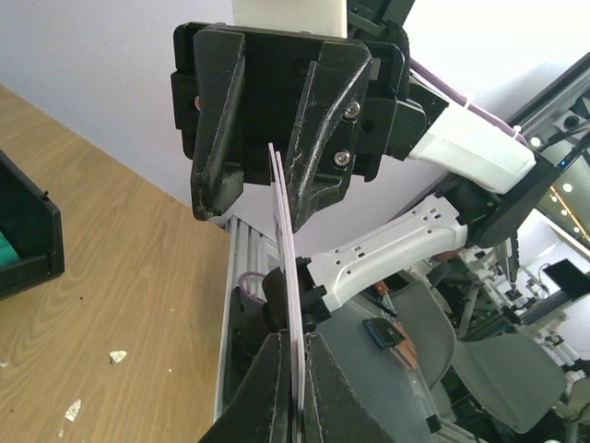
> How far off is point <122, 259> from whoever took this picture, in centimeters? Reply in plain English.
The camera sees point <122, 259> at a depth of 46.2 cm.
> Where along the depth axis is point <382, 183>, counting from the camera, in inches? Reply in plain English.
From the viewpoint of this photo, point <382, 183> is 28.9 in away.
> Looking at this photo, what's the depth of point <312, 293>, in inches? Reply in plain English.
Point <312, 293> has a depth from the camera of 17.0 in.
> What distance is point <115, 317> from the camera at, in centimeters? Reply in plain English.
The depth of point <115, 317> is 39.8 cm.
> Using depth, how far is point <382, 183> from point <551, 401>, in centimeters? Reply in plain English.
The estimated distance from point <551, 401> to point <382, 183> is 117.2 cm.
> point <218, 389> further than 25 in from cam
no
